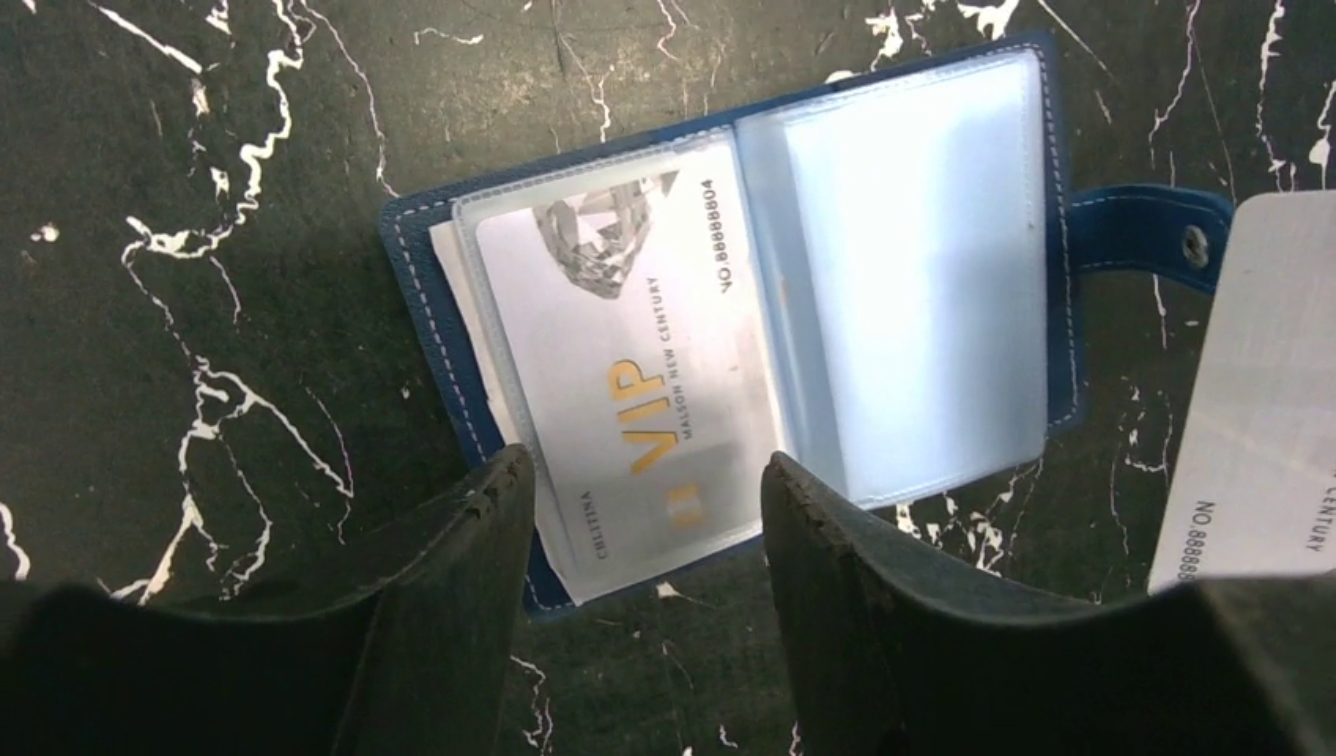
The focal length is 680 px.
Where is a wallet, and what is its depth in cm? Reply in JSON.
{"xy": [763, 279], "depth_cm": 15.0}
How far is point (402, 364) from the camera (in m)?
0.15
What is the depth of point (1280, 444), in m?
0.11
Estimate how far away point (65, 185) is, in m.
0.12
